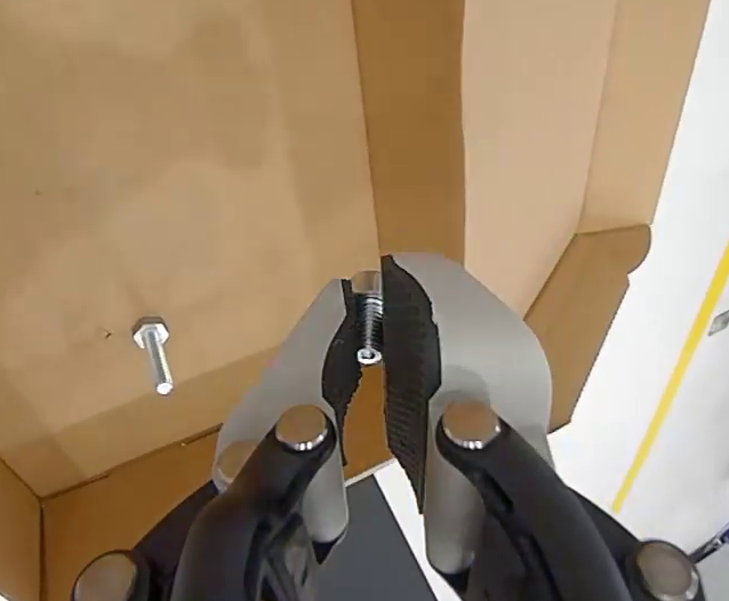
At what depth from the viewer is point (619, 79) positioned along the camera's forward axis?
335mm

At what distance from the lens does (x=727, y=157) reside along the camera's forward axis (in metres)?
1.519

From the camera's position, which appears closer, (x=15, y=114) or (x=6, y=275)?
(x=15, y=114)

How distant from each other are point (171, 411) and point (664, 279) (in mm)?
1886

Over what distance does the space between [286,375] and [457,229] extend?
5.24 inches

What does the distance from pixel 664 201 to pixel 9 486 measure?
1.687 metres

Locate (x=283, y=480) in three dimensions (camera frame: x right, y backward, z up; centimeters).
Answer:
(-1.3, -8.3, -2.6)

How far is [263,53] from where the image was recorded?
209 millimetres

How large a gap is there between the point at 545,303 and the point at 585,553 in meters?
0.310

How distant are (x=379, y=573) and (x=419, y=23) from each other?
0.914 m

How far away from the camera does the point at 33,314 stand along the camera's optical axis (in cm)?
23.4

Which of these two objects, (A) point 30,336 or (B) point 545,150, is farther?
(B) point 545,150

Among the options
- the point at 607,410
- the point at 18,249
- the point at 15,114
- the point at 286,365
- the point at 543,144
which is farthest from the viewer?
the point at 607,410

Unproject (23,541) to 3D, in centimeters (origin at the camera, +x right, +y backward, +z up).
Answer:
(-15.4, -25.9, -10.8)

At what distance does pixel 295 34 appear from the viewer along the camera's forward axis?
21.0cm

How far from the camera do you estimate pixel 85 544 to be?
0.271 metres

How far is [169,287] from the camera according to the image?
0.829 feet

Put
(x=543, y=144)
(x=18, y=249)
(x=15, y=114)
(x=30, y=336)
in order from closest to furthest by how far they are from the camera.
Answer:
(x=15, y=114) < (x=18, y=249) < (x=30, y=336) < (x=543, y=144)

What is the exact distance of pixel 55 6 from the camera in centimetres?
17.7

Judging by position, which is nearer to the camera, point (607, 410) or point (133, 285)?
point (133, 285)

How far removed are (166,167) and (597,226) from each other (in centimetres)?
32.3

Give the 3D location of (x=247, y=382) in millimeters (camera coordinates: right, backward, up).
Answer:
(-66, -307, -44)

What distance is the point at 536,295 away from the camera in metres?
0.354
